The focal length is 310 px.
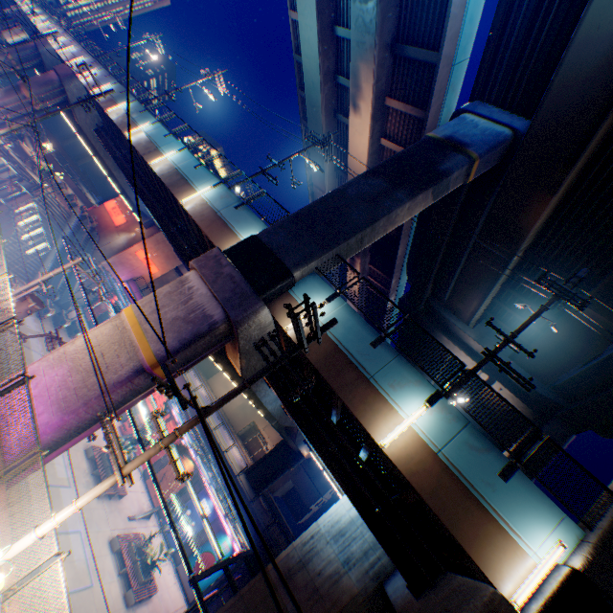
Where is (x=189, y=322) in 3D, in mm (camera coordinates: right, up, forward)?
(-4301, -579, 11234)

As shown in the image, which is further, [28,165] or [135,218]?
[135,218]

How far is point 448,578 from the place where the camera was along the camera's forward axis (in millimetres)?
9148

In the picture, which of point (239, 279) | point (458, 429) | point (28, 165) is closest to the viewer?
point (458, 429)

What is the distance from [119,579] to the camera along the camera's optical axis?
1884 cm

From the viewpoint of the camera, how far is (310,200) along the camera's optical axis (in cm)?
3784

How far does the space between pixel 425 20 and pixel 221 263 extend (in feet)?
55.3

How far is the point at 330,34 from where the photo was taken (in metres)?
20.9

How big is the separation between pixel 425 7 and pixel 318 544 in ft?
90.0

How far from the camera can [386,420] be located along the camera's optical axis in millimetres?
9352

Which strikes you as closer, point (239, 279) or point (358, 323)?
point (358, 323)

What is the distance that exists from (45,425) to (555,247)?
84.1ft

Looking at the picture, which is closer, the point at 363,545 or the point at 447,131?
the point at 363,545

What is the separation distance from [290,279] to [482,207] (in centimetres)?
1364

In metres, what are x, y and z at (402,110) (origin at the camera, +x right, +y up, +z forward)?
(6.22, 12.65, 19.80)

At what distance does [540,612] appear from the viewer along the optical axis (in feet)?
21.0

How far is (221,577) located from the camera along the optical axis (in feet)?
78.6

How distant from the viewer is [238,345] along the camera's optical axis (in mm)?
11812

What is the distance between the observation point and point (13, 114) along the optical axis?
87.1 ft

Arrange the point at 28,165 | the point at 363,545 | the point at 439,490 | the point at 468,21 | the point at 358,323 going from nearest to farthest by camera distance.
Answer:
1. the point at 439,490
2. the point at 358,323
3. the point at 363,545
4. the point at 468,21
5. the point at 28,165

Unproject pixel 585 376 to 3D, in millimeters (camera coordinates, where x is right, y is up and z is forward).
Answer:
(17265, -4353, 18953)

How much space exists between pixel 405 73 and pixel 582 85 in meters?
9.63

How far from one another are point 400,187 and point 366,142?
10175 millimetres
